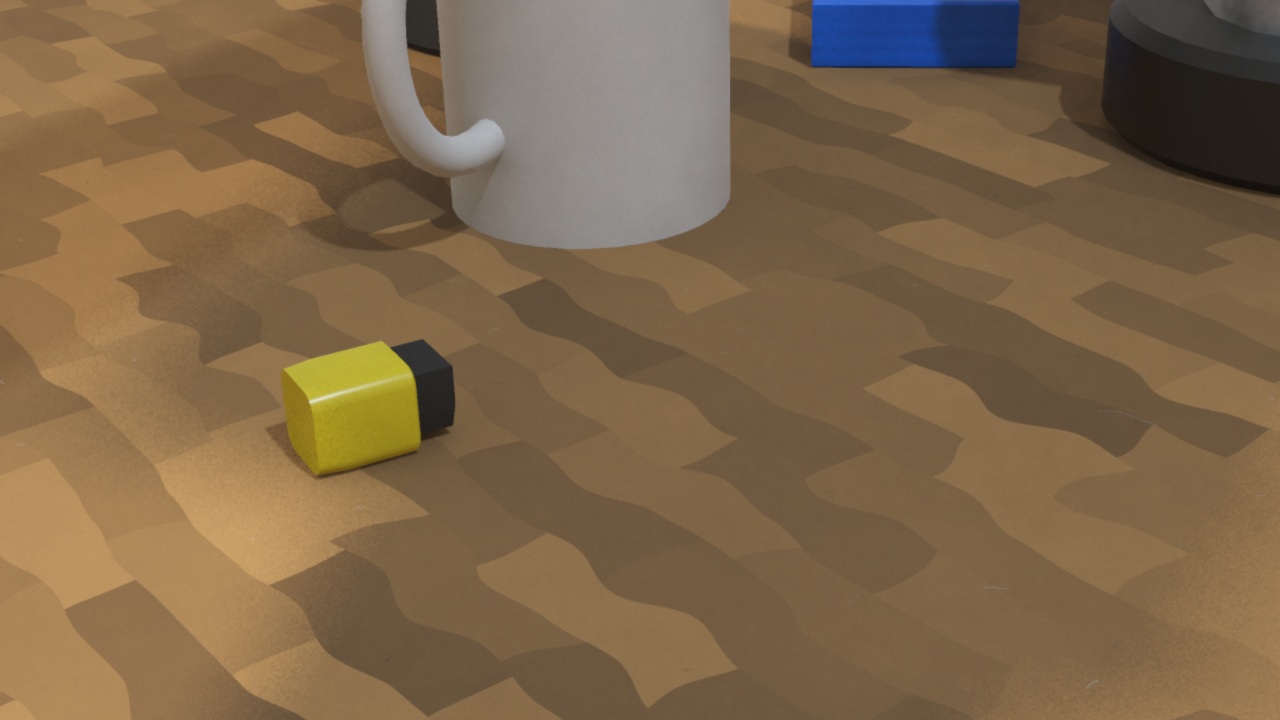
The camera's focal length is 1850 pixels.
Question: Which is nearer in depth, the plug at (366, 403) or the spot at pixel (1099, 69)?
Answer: plug at (366, 403)

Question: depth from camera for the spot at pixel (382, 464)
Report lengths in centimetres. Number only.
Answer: 36.9

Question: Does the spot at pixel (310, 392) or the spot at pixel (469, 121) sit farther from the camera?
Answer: spot at pixel (469, 121)

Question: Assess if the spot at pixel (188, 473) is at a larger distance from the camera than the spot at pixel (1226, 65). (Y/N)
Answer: N.

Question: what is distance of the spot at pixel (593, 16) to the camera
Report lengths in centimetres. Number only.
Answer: 43.7

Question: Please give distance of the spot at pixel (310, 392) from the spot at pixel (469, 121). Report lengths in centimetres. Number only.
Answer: 12.6

